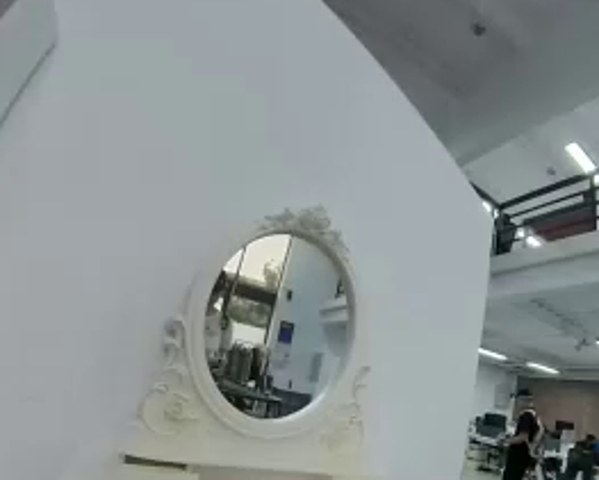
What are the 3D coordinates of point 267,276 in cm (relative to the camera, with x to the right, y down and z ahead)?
(-9.8, 10.8, 106.7)

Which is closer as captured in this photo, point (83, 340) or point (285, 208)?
point (83, 340)

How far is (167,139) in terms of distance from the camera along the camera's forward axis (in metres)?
1.084

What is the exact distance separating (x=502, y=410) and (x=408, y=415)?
214.20 inches

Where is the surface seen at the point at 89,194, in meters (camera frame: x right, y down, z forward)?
(-0.586, -0.146, 0.970)

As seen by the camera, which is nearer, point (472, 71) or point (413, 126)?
point (413, 126)

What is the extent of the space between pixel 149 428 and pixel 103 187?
0.663m

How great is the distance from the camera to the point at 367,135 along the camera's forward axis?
1.363m

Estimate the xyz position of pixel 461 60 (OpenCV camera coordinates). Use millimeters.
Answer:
(2077, -2633, 4416)

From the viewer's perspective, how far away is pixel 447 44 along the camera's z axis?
4341mm

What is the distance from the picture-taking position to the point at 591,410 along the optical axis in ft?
14.099

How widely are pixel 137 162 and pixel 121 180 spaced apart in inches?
2.77

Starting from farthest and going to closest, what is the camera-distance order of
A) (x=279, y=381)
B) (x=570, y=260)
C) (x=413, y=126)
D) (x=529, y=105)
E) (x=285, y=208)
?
(x=529, y=105) → (x=570, y=260) → (x=413, y=126) → (x=285, y=208) → (x=279, y=381)

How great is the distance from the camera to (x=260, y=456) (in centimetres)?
86.7

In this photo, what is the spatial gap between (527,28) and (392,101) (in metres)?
3.803

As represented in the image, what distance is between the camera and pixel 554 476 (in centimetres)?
352.2

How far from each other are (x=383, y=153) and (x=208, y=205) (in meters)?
0.707

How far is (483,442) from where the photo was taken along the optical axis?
178.51 inches

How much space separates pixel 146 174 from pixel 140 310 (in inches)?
15.32

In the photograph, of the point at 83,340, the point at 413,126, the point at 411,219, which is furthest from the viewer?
the point at 413,126

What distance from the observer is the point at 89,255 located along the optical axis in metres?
0.927

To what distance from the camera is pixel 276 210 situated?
1108mm

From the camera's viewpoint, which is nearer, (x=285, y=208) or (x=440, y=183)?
(x=285, y=208)
